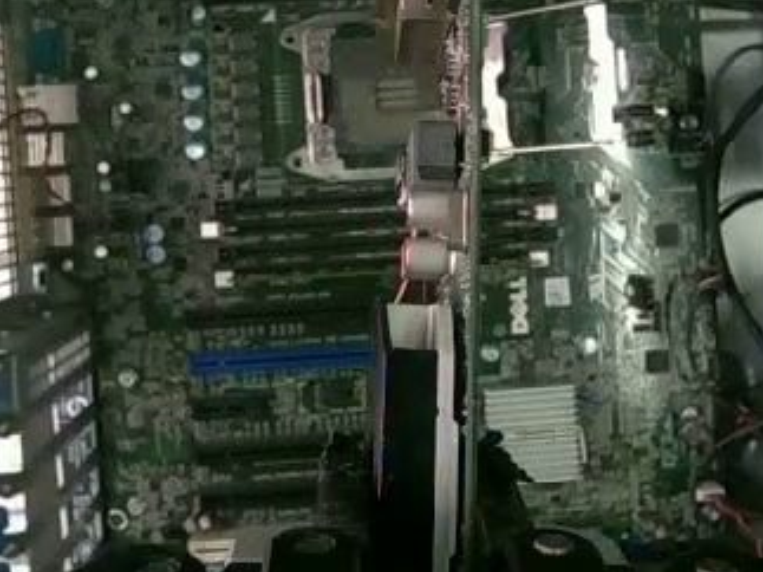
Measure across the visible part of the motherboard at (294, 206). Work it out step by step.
Actual size ≈ 29.7 cm
Edges: (39, 208), (698, 205)
Apparent size = √((698 - 39)² + (208 - 205)²) = 659 px
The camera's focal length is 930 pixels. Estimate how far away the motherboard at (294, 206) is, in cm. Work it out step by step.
Distance = focal length · actual size / apparent size = 930 · 29.7 / 659 = 41.9 cm
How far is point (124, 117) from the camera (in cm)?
41.8
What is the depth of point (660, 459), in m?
0.432
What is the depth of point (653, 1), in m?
0.430
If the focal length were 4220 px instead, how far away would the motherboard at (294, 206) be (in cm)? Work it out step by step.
Distance = focal length · actual size / apparent size = 4220 · 29.7 / 659 = 190.2 cm
